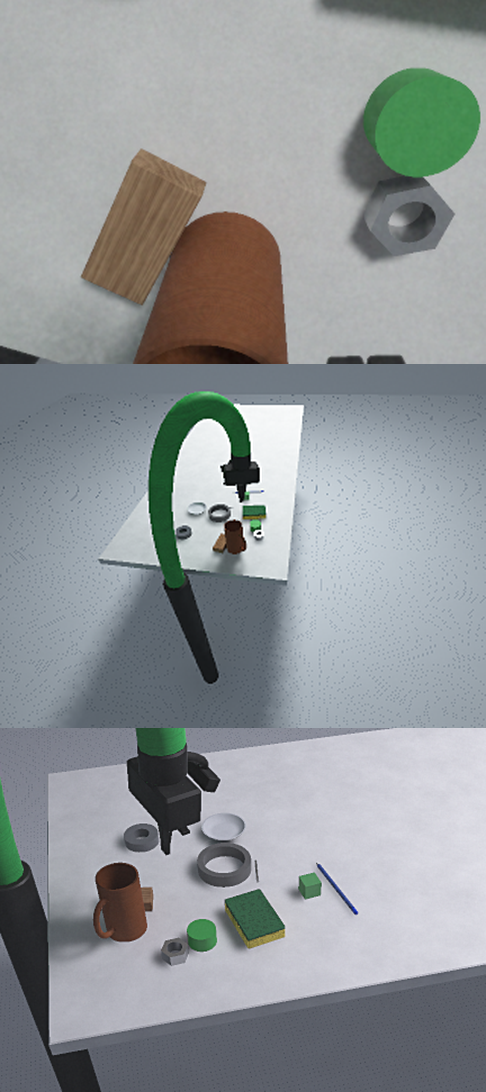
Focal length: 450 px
the nut at pixel (416, 230) depth value	25.7 centimeters
Euclidean the nut at pixel (416, 230)–the cylinder at pixel (422, 120)	7.0 centimeters
depth to the cylinder at pixel (422, 120)	21.7 centimeters
